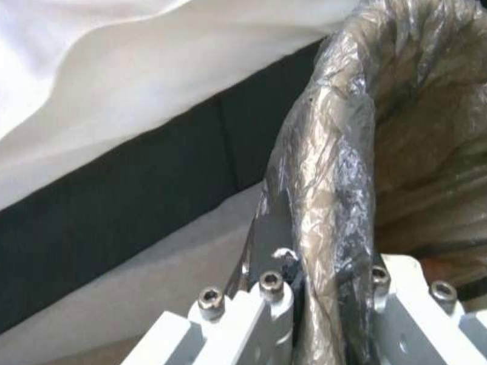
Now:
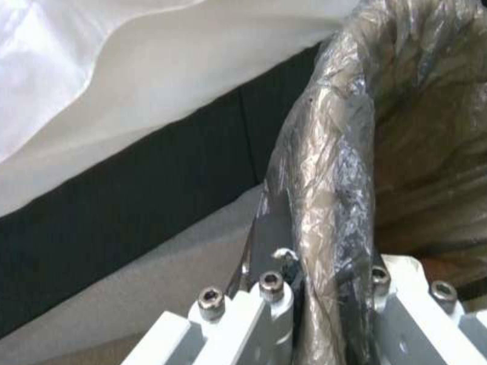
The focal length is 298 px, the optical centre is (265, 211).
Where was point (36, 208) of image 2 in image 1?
[2, 219]
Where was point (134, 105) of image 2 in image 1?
[103, 116]
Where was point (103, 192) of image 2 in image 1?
[75, 202]
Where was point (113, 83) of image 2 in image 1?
[78, 93]
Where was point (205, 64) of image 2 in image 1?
[178, 73]
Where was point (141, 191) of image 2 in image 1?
[116, 200]
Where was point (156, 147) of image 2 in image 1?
[130, 156]
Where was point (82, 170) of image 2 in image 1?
[50, 181]
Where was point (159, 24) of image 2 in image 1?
[126, 33]
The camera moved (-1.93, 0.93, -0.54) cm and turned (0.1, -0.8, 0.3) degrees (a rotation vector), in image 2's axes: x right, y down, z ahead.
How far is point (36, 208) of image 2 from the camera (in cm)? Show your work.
Match in image 1: (2, 219)
Lens distortion: small
With the camera's turn undone = (2, 219) rotated by (-0.1, 0.8, -0.3) degrees = (9, 221)
Disparity in x = 9 - 36 = -27 px
Pixels from centre = 9 - 265 = -256 px
Depth = (focal length * move right - pixels from centre * move ahead) / disparity = (298 * (-1.93) - (-256) * (-0.54)) / (-27) = (-575.14 - 138.24) / (-27) = -713.38 / (-27) = 26.4 cm
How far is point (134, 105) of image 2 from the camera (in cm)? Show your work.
Match in image 1: (103, 116)
Lens distortion: small, but non-square pixels can throw off triangulation
Depth ~ 25.0 cm
